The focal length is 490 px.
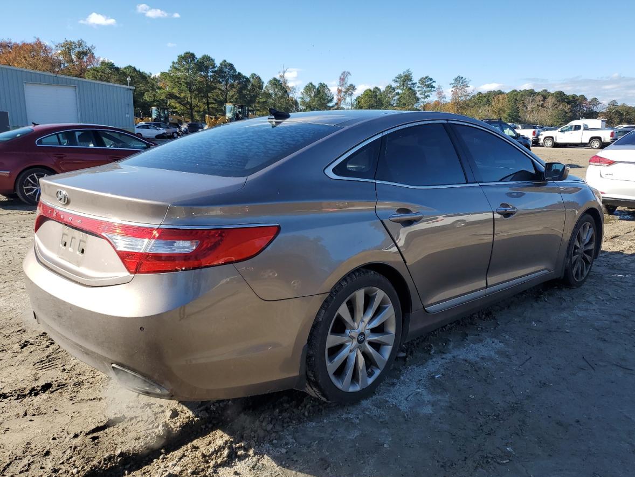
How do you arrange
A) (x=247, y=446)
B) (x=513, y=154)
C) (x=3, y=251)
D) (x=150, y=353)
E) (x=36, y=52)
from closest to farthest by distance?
(x=150, y=353) < (x=247, y=446) < (x=513, y=154) < (x=3, y=251) < (x=36, y=52)

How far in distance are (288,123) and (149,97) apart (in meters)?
82.9

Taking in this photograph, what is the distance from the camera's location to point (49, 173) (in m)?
9.04

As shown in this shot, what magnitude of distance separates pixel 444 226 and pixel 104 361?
2.05 meters

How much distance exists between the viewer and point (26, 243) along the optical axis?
618 centimetres

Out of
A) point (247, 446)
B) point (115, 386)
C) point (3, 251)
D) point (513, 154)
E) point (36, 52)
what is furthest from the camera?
point (36, 52)

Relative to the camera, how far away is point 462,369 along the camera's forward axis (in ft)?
10.4

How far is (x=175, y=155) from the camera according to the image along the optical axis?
293 cm

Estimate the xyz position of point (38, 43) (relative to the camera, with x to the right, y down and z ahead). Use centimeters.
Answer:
(-4076, -2835, 7191)

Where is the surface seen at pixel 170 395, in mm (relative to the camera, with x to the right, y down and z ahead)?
(-633, 675, 2104)

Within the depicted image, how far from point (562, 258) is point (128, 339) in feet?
12.7

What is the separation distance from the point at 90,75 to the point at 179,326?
80.9 meters

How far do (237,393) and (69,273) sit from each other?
0.98 metres

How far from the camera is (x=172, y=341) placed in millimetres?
1996

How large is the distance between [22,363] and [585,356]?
3.77m

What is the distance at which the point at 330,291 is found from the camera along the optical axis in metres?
2.41

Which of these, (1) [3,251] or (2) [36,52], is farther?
(2) [36,52]

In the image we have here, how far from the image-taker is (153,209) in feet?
6.71

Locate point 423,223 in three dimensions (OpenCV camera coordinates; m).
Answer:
(0.64, -0.09, 2.91)

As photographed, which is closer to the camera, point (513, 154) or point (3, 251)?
point (513, 154)

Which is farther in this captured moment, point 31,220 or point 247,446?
point 31,220

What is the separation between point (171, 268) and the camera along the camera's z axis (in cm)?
200

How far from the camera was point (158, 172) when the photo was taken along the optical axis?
2.59 m
